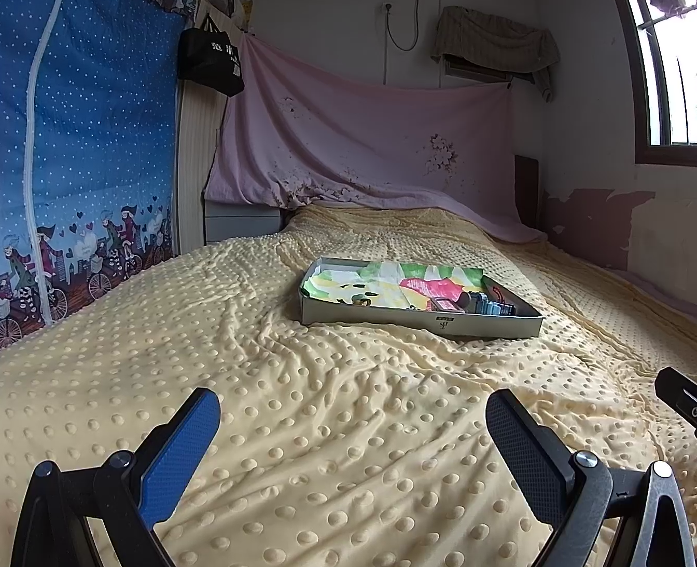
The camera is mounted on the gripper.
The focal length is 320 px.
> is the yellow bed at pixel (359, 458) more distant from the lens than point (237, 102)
no
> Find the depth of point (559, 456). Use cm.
6.0
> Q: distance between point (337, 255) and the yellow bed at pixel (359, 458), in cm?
56.1
